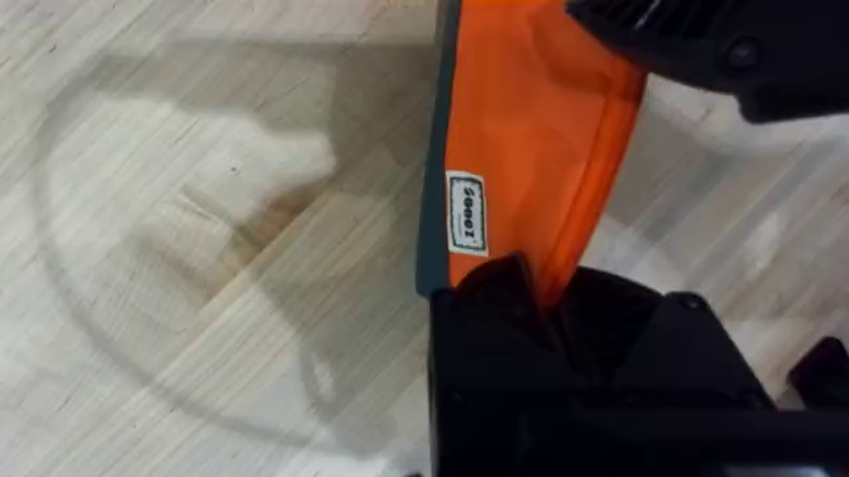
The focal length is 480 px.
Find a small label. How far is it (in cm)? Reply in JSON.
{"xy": [467, 198], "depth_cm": 20.9}
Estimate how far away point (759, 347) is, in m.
0.331
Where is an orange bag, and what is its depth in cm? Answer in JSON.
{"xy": [537, 107], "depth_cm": 17.7}
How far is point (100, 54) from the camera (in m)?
0.207
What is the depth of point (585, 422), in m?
0.108
